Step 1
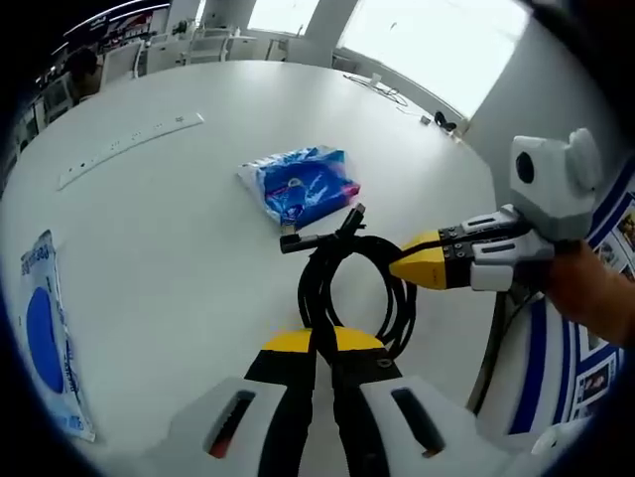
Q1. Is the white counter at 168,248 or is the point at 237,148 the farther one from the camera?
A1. point at 237,148

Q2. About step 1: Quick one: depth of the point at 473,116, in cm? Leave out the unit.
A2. 127.2

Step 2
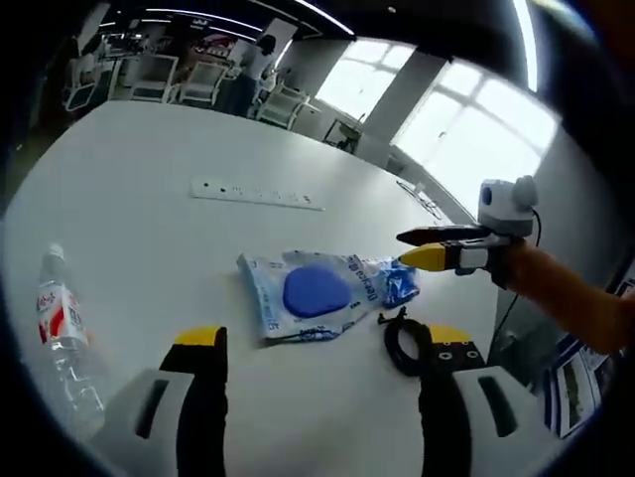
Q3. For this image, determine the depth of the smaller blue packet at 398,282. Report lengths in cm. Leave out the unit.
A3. 38.7

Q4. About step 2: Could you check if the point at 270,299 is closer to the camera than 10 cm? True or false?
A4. false

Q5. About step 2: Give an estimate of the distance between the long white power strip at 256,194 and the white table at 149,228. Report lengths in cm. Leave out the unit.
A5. 22.0

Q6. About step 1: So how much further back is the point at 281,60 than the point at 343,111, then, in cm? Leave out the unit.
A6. 153.4

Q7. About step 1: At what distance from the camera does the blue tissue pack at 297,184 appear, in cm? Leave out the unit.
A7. 22.5

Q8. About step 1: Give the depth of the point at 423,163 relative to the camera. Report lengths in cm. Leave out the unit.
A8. 45.8

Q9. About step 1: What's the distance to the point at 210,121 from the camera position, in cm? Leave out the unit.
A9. 27.6

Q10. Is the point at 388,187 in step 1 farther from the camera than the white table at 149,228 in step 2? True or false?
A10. true

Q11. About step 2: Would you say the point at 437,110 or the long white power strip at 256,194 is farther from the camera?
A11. point at 437,110

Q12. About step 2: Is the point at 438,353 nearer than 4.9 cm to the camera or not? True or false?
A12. false

